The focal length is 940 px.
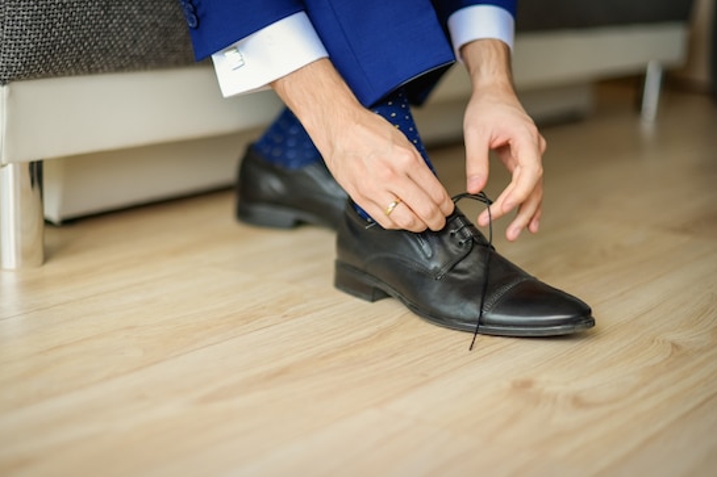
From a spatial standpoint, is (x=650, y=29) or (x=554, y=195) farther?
(x=650, y=29)

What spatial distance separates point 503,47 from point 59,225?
0.62 metres

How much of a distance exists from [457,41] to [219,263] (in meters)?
0.38

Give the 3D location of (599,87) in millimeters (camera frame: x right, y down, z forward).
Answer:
(787, -494, 3079)

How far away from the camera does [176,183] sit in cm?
136

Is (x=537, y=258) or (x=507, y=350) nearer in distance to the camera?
(x=507, y=350)

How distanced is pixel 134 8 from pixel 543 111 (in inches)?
53.7

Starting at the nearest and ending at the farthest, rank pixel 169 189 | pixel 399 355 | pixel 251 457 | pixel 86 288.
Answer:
pixel 251 457 → pixel 399 355 → pixel 86 288 → pixel 169 189

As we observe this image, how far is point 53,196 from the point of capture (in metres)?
1.19

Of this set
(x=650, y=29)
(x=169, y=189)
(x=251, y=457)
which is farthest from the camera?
(x=650, y=29)

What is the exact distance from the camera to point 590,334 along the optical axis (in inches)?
35.4

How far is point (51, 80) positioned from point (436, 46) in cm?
42

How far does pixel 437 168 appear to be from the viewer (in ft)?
5.53

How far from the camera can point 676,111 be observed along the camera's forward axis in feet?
8.34

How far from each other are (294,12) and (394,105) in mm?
140

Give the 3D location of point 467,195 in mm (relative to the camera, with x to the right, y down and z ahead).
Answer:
(105, -42, 907)

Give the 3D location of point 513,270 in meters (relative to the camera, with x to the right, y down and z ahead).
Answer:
(0.15, 0.03, 0.91)

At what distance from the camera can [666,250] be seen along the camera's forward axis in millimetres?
1203

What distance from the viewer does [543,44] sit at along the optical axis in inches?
75.8

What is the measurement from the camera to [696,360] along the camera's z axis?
2.74ft

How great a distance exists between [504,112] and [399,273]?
19 centimetres

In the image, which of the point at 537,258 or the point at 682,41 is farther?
the point at 682,41

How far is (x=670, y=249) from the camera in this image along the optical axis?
121 cm
